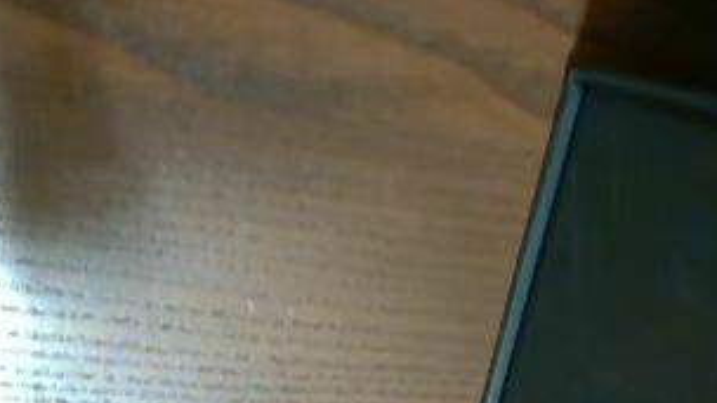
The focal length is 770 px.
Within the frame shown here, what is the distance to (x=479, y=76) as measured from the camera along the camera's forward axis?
153 millimetres

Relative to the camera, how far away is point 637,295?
14.0 cm

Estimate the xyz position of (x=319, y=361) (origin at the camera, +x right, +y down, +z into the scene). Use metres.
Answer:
(-0.008, 0.034, 0.163)

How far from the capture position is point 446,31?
5.84 inches

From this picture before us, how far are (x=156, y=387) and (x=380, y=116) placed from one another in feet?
0.23

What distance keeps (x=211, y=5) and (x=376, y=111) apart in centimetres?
3.7

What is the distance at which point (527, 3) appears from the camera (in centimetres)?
15.2

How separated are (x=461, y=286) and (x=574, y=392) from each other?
0.106 feet

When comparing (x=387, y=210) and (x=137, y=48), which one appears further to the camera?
(x=387, y=210)

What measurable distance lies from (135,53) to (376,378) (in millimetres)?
84

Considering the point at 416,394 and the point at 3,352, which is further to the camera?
the point at 416,394

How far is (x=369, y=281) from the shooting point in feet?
0.53

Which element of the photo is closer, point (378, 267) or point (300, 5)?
point (300, 5)

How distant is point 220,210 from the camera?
14.7 centimetres

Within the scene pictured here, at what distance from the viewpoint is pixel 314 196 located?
0.15m

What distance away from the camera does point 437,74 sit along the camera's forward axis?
5.93 inches

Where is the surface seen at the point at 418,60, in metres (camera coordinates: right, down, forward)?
(0.012, -0.028, 0.149)

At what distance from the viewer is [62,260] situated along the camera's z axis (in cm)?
14.1

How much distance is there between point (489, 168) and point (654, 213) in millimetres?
36

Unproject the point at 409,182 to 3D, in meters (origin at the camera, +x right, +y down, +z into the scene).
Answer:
(0.010, -0.004, 0.156)

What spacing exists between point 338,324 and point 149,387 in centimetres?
3.9
